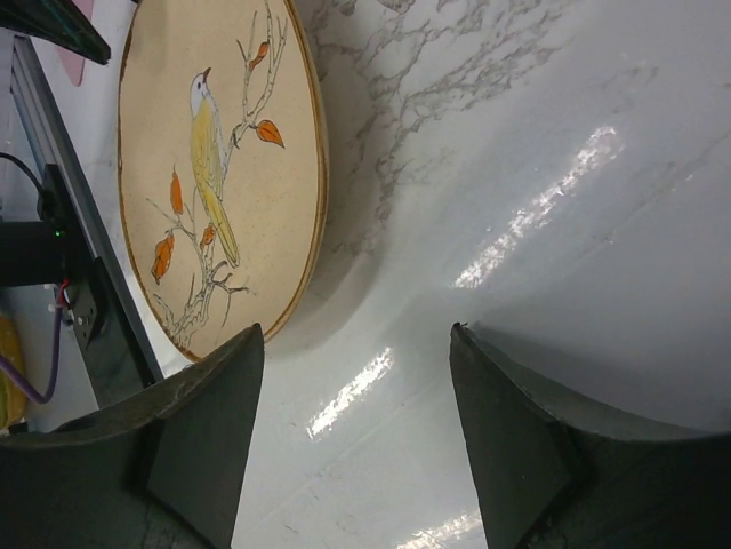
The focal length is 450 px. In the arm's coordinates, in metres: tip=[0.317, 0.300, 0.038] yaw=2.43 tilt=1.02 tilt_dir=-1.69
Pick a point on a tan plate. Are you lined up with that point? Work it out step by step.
Tan plate: at (224, 142)
Going straight down, the gripper lands at: (406, 325)
Gap right in the picture ≈ -0.104 m
Gap up in the picture ≈ 0.082 m
Picture right, in the arm's axes = (cos(yaw), sin(yaw)) = (cos(2.43), sin(2.43)) = (-0.757, 0.653)
Picture up, in the arm's axes = (-sin(yaw), cos(yaw)) = (-0.653, -0.757)
Move = gap right * picture right + gap up * picture up = -0.104 * (-0.757, 0.653) + 0.082 * (-0.653, -0.757) = (0.025, -0.130) m
New position = tip + move = (0.317, 0.300) + (0.025, -0.130) = (0.342, 0.170) m
Length of the move = sqrt(0.025^2 + (-0.130)^2) = 0.132 m
Lined up (within 0.02 m)? 0.132 >= 0.02, so no
